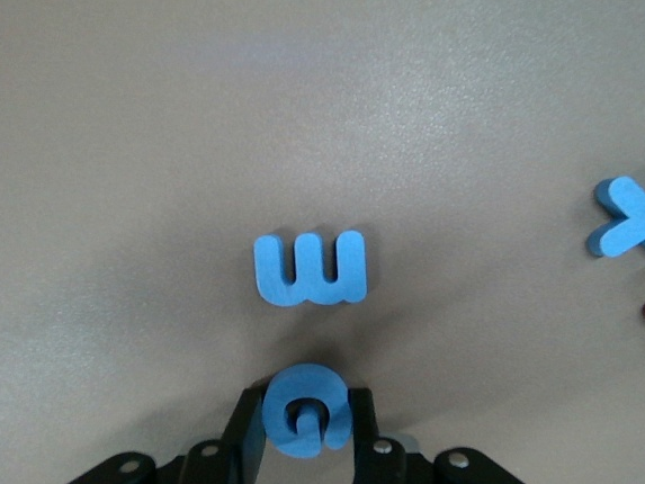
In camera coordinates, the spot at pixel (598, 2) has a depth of 0.136 m.
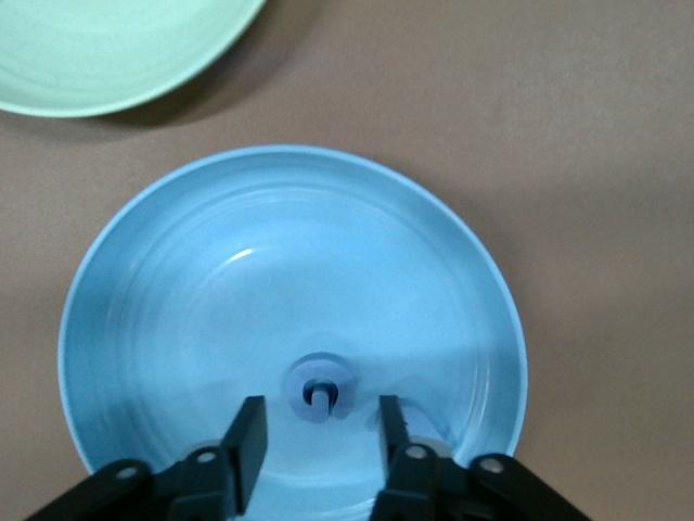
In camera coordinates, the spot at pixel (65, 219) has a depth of 0.200 m.
